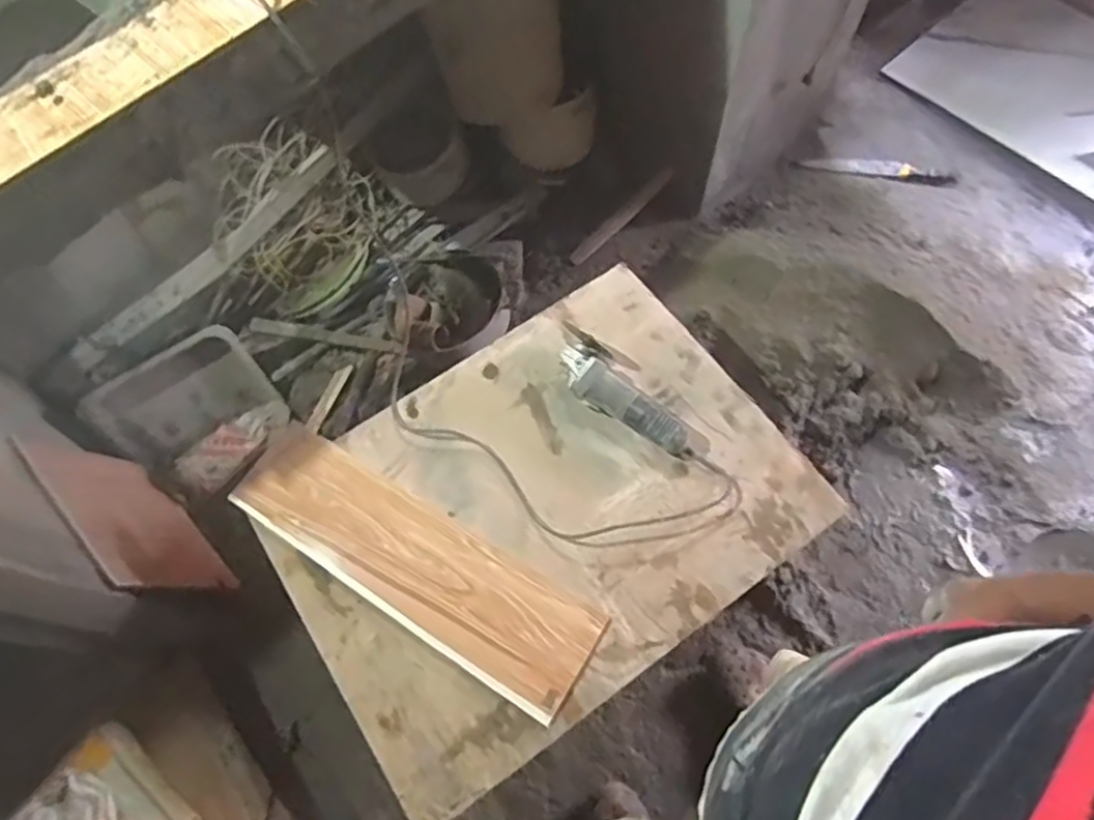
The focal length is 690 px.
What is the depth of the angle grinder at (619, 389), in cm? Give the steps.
Endpoints: (564, 323), (703, 454)
Physical size: about 31.6 cm
Apparent size = sqrt((703 - 564)^2 + (454 - 323)^2) = 191 px
Depth = focal length * physical size / apparent size = 690 * 31.6 / 191 = 114.2 cm
